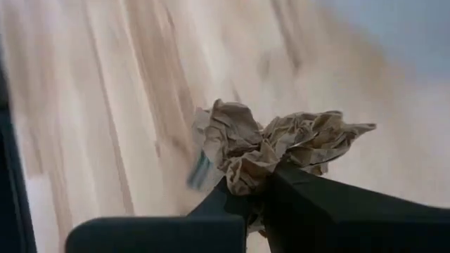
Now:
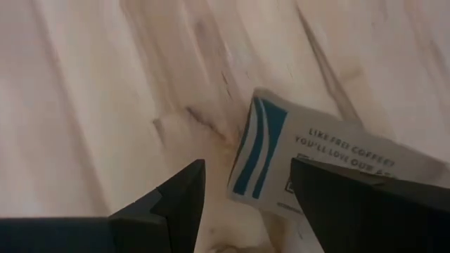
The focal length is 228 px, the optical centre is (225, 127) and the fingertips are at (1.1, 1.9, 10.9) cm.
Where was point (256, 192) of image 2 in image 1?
[199, 184]
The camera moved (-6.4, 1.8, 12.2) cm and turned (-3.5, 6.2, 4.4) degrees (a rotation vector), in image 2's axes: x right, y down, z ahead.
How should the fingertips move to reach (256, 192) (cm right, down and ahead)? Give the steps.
In image 1: (199, 184)
Lens distortion: small
Without the rotation = (199, 184) rotated by (3.5, -6.2, -4.4) degrees = (178, 173)
Parallax in x = 178 - 256 = -78 px
Pixels from centre = 178 - 225 = -47 px
Depth = (focal length · move right - pixels from centre · move ahead) / parallax = (228 · (-6.4) - (-47) · 12.2) / (-78) = (-1459.2 - (-573.4)) / (-78) = -885.8 / (-78) = 11.4 cm
Right of the camera = (x - centre x) · depth / focal length = (256 - 225) · 11.4 / 228 = 1.6 cm
Down from the camera = (y - centre y) · depth / focal length = (192 - 127) · 11.4 / 228 = 3.2 cm
From the fingertips = (right, down, depth) - fingertips = (1.6, 3.2, 11.4) - (1.1, 1.9, 10.9) = (0.5, 1.3, 0.5) cm
Would closing now pinch that exact spot? maybe
